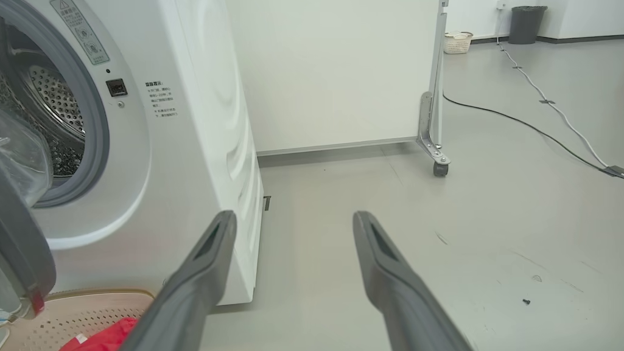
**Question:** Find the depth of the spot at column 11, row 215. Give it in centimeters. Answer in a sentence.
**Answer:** Along the camera's viewing axis, the spot at column 11, row 215 is 22.1 cm out.

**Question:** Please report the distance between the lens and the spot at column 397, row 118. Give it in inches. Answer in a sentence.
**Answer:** From where the picture was taken, the spot at column 397, row 118 is about 42.1 in away.

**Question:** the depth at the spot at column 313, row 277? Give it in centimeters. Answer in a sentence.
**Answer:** In this image, the depth of the spot at column 313, row 277 is roughly 66.3 cm.

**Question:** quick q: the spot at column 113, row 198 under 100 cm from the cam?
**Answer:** Yes

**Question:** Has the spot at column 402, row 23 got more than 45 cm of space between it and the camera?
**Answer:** Yes

